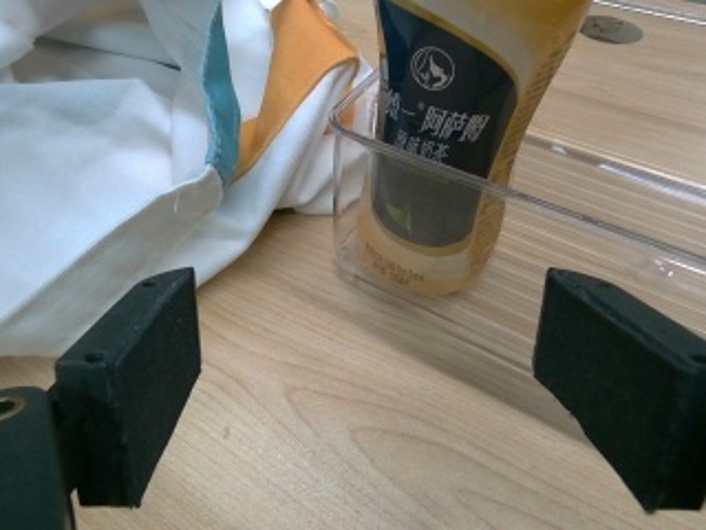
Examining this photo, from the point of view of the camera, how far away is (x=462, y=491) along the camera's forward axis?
0.161 metres

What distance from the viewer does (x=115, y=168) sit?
225mm

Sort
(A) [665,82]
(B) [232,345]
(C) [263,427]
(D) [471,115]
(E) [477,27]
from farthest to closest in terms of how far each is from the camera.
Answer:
(A) [665,82] → (B) [232,345] → (C) [263,427] → (D) [471,115] → (E) [477,27]

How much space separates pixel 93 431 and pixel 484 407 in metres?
0.146

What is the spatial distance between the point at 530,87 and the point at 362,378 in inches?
4.54

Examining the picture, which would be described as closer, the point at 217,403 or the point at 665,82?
the point at 217,403

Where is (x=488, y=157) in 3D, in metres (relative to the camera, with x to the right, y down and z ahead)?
(0.044, -0.035, 0.160)

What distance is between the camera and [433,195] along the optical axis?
16.1 centimetres

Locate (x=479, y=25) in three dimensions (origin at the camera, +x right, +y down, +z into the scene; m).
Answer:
(0.033, -0.062, 0.126)

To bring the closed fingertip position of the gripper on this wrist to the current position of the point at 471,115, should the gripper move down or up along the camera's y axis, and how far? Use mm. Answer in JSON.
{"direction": "up", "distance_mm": 51}

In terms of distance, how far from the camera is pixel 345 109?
0.547ft

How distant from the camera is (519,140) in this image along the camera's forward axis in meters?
0.164

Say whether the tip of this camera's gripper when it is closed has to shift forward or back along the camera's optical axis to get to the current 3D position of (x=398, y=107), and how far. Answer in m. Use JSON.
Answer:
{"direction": "forward", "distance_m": 0.042}

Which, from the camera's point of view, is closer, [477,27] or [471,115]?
[477,27]

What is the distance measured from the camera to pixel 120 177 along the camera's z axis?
0.224m

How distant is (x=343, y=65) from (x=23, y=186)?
0.159 m

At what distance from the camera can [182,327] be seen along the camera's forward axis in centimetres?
8.8

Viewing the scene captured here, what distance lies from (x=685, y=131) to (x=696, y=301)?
136 mm

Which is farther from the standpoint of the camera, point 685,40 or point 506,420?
point 685,40

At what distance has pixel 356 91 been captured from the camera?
17.1 cm

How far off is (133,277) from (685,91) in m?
0.358

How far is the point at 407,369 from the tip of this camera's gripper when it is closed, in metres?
0.086

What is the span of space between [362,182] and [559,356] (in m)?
0.099

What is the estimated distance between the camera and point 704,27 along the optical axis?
39.2 cm

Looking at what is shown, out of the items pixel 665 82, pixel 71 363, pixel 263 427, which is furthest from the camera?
pixel 665 82

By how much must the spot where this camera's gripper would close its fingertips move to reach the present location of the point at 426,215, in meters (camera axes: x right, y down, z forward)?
(0.023, -0.024, 0.056)

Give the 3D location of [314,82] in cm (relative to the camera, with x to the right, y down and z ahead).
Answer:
(-1.8, -8.1, 21.3)
